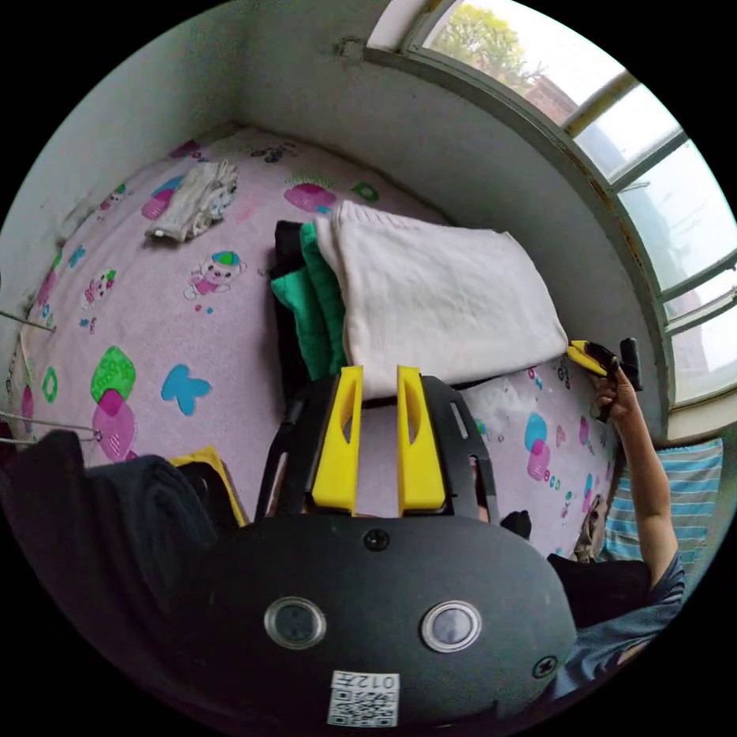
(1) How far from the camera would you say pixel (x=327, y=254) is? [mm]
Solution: I'd say 242 mm.
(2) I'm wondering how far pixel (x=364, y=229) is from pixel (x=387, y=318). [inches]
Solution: They're about 4.8 in apart.
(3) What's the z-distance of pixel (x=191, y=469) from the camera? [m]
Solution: I'd say 0.202 m.
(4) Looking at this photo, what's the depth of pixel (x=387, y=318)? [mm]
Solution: It's 229 mm away.
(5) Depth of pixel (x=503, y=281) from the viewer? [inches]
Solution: It's roughly 11.4 in from the lens.
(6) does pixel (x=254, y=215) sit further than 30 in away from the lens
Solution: No.
